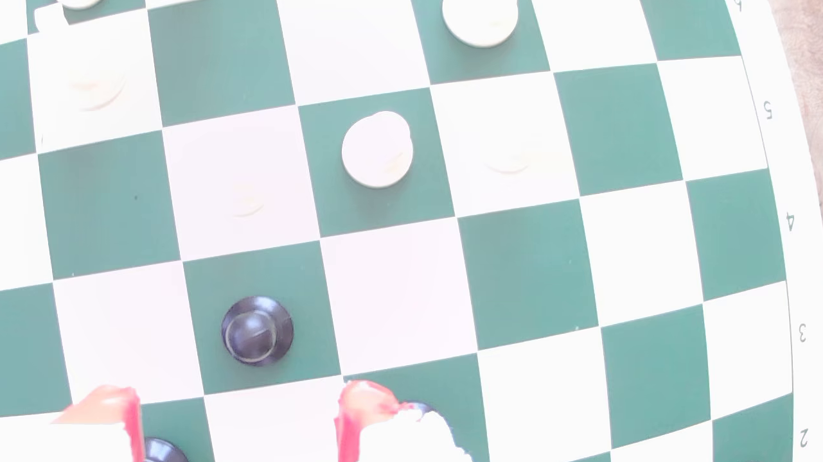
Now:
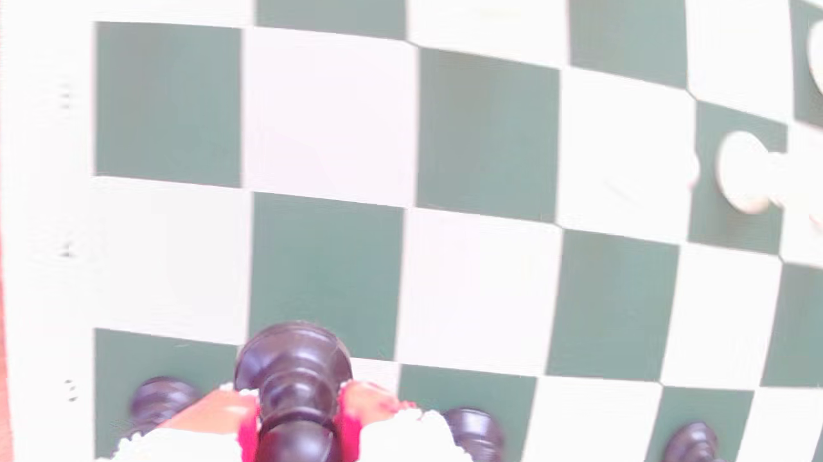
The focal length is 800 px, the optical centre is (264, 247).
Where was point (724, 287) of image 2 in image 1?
[407, 274]
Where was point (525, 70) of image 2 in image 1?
[132, 143]
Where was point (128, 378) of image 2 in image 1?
out of view
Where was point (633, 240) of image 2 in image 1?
[277, 257]
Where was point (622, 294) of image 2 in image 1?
[283, 310]
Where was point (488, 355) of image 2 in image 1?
[165, 396]
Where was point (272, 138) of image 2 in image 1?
out of view
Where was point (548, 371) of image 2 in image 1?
[229, 399]
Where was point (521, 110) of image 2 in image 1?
[135, 176]
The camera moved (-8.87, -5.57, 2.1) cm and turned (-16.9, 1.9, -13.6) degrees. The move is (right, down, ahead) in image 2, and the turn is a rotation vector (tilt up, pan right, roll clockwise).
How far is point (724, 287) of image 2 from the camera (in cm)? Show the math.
Match in image 1: (407, 274)
Lens distortion: too large to triangulate
Estimated depth ~ 17.9 cm
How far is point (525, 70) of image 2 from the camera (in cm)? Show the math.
Match in image 1: (132, 143)
Lens distortion: too large to triangulate
Estimated depth ~ 17.3 cm
